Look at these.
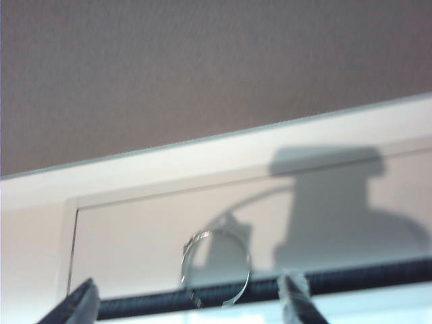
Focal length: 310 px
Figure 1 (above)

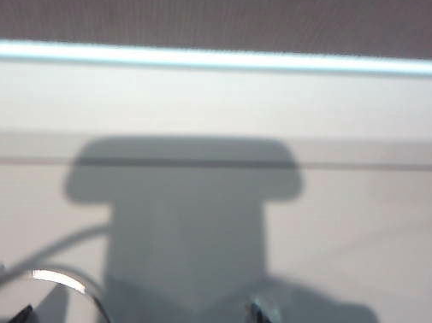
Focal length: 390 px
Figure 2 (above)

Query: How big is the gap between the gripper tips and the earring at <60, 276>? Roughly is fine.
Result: 52mm.
